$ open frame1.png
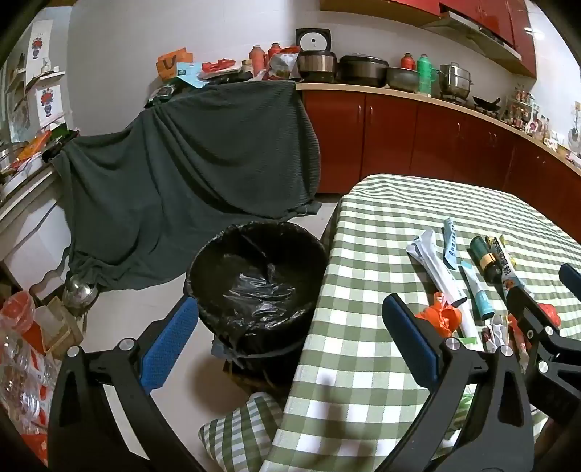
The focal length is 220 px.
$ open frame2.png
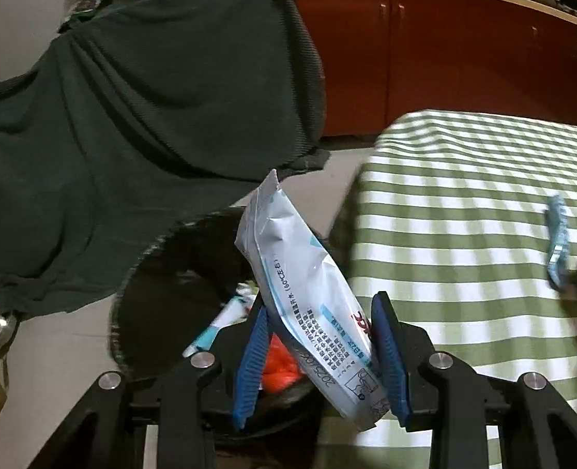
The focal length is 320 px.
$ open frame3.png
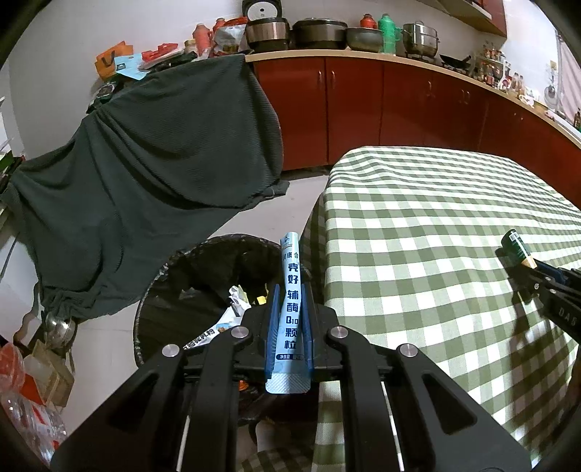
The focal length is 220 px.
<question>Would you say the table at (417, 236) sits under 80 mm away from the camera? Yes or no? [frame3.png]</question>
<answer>No</answer>
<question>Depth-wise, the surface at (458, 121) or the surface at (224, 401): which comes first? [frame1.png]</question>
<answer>The surface at (224, 401) is the nearer one.</answer>
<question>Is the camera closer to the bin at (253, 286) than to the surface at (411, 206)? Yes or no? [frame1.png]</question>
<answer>No</answer>
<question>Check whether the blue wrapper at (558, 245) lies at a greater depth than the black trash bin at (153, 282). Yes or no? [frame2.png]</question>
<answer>No</answer>
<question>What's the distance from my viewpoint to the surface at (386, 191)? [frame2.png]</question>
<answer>245 mm.</answer>
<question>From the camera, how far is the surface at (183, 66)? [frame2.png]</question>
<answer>Estimated at 1037 mm.</answer>
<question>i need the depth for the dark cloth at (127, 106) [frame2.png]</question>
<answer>About 1100 mm.</answer>
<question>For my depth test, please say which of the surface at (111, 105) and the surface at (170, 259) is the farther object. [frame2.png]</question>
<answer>The surface at (111, 105) sits farther back.</answer>
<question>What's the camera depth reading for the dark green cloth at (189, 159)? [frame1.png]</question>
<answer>Its depth is about 1211 mm.</answer>
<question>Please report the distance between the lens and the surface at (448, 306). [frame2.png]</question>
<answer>Estimated at 167 mm.</answer>
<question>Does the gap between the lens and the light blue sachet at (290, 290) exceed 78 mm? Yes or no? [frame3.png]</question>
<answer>Yes</answer>
